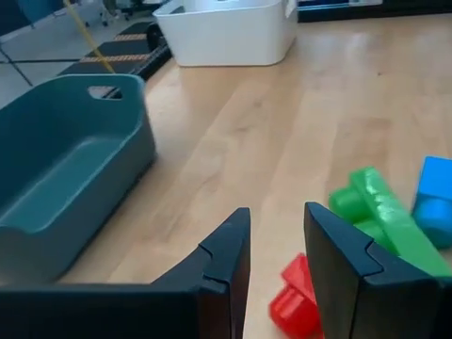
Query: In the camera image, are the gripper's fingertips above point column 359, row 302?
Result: Yes.
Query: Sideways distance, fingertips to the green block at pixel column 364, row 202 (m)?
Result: 0.07m to the right.
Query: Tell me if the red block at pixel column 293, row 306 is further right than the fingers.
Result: Yes.
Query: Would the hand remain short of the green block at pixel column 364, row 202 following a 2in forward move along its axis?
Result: Yes.
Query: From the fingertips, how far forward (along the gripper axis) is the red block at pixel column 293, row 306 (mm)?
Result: 32mm.
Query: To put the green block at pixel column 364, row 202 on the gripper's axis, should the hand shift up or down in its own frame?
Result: Down.
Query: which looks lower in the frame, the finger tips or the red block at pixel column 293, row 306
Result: The red block at pixel column 293, row 306.
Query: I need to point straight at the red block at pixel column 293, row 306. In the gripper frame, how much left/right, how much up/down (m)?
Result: 0.02m to the right, then 0.07m down.
